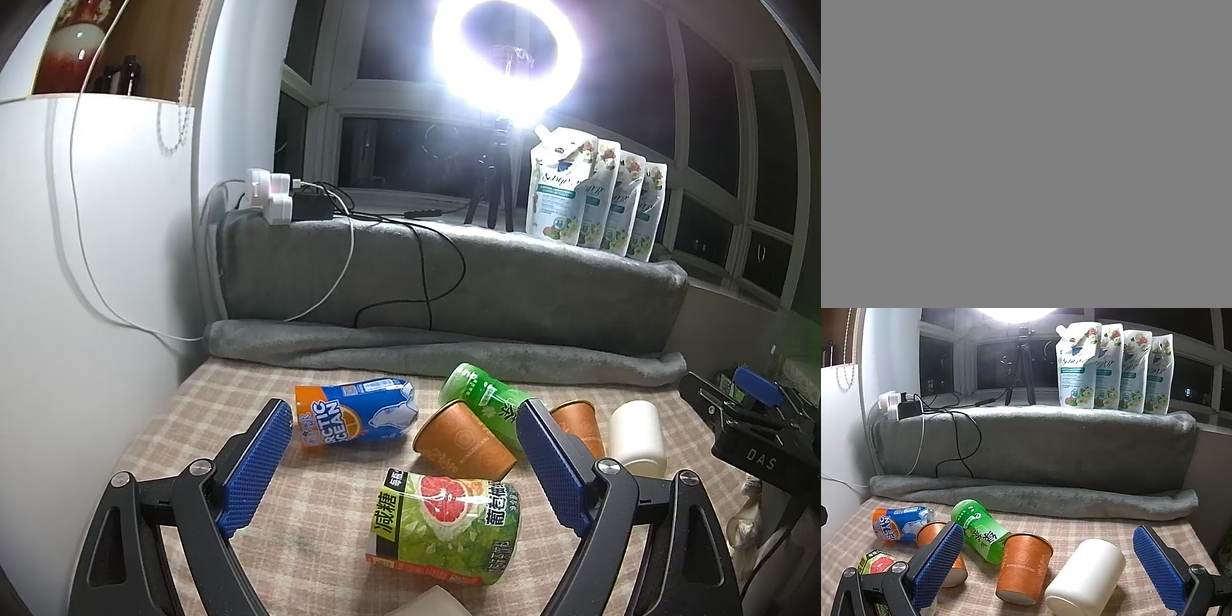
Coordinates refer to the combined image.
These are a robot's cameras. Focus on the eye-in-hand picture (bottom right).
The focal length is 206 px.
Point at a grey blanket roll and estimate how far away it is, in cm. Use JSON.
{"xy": [1032, 496], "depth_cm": 39.9}
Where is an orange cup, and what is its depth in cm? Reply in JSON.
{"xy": [1024, 563], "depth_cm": 22.7}
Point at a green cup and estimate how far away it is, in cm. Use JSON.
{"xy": [979, 530], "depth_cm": 28.3}
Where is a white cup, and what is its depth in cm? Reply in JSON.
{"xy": [1086, 582], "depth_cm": 19.0}
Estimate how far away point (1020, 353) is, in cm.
42.1
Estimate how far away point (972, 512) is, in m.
0.314
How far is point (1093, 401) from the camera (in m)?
0.473
